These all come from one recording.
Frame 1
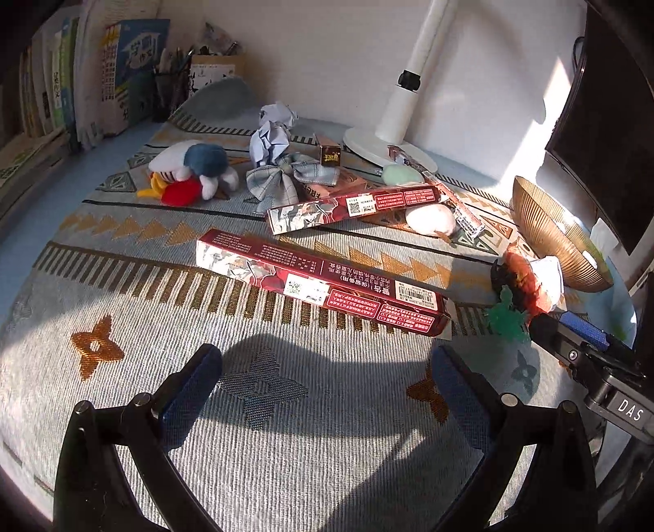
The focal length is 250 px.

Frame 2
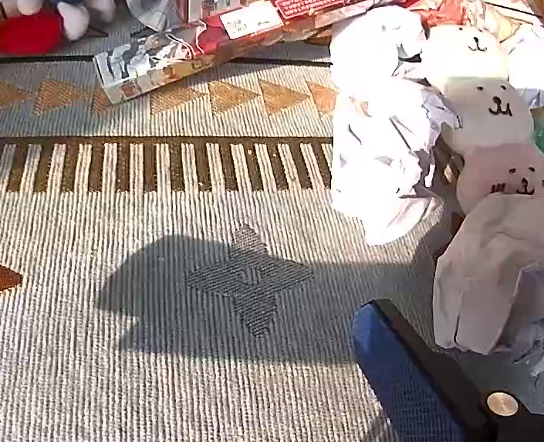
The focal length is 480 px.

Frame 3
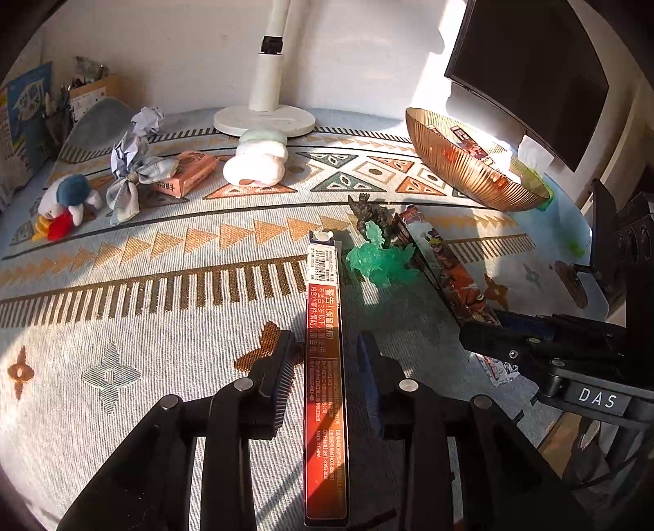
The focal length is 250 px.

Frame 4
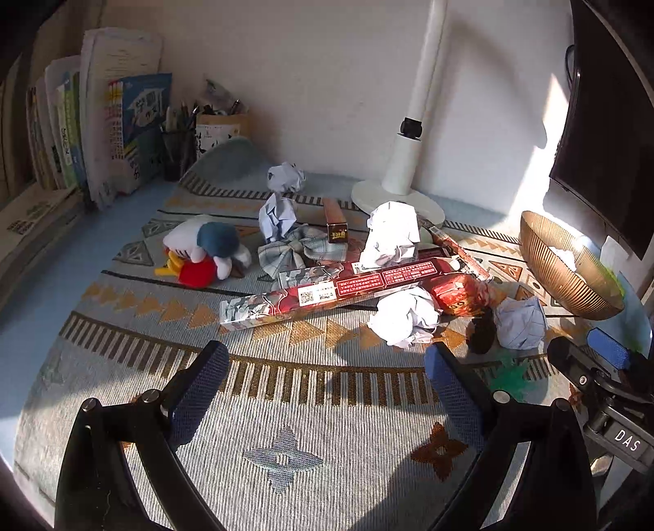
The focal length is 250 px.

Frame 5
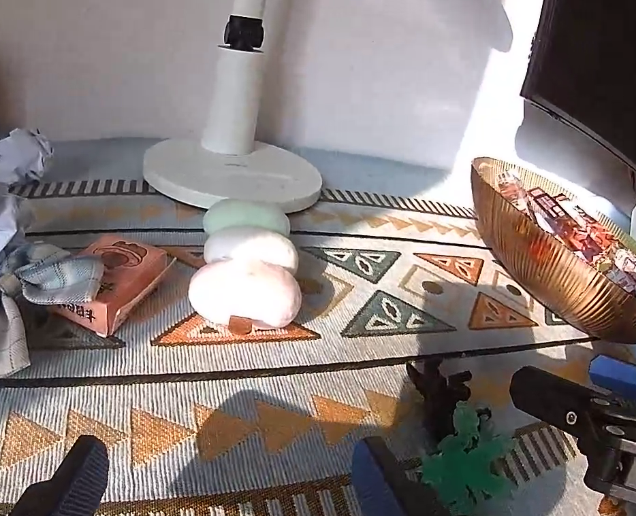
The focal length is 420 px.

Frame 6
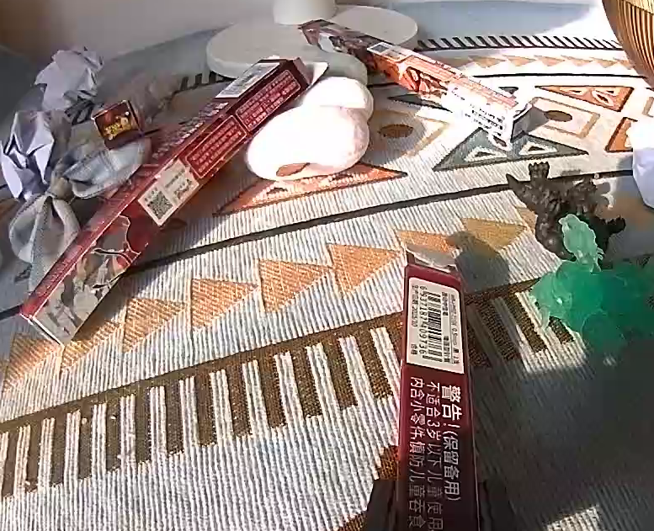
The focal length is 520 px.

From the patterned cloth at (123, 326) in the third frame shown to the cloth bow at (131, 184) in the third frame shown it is 12.8 centimetres.
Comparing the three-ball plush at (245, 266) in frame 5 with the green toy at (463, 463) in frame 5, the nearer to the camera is the green toy.
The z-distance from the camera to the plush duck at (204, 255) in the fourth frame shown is 19.9 centimetres.
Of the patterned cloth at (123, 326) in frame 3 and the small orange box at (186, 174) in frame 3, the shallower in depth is the patterned cloth.
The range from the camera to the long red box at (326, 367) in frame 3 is 10.9 centimetres.
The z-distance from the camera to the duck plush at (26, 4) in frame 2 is 19.2 centimetres.
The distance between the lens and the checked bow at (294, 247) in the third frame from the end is 22.1 centimetres.
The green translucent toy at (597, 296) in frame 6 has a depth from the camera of 14.7 centimetres.
